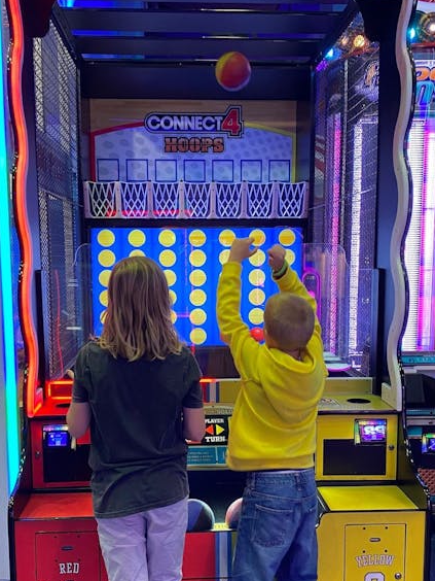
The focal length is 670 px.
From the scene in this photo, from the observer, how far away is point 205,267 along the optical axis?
3.28 meters

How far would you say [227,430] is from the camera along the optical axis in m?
2.84

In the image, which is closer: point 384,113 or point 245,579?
point 245,579

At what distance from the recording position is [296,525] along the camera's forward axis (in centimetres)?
228

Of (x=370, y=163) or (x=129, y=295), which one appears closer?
(x=129, y=295)

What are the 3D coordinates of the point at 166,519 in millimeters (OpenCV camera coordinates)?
(-169, 750, 2143)

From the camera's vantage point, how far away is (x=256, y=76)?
367 cm

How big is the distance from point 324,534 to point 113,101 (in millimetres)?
2442

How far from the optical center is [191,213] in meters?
3.41

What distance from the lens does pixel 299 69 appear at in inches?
146

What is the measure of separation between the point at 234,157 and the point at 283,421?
1.89 meters

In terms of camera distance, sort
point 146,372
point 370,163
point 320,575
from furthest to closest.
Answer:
point 370,163 → point 320,575 → point 146,372

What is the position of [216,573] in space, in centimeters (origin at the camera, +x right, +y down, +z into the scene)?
(0, 110, 254)

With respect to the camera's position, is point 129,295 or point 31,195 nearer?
point 129,295

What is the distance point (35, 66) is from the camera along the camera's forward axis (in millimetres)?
2843

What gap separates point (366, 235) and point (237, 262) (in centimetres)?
106

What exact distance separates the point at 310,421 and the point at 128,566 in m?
0.78

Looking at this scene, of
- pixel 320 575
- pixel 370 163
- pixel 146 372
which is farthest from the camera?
pixel 370 163

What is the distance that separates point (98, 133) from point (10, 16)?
109 cm

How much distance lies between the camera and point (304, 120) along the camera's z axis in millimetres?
3723

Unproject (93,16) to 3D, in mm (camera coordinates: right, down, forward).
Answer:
(-601, -1309, 3351)

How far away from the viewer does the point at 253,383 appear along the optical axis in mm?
2235

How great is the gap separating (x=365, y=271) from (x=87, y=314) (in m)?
1.33
